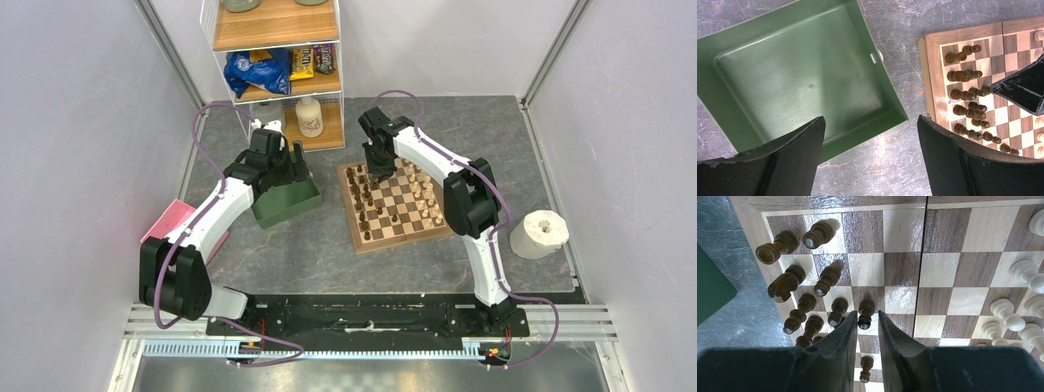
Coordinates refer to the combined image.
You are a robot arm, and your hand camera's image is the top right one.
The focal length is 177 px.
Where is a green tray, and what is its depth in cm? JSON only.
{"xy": [791, 77], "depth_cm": 25.1}
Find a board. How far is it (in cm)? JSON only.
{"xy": [959, 34], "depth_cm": 27.6}
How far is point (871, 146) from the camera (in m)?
0.291
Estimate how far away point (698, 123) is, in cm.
23.2
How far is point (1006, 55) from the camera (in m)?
0.301
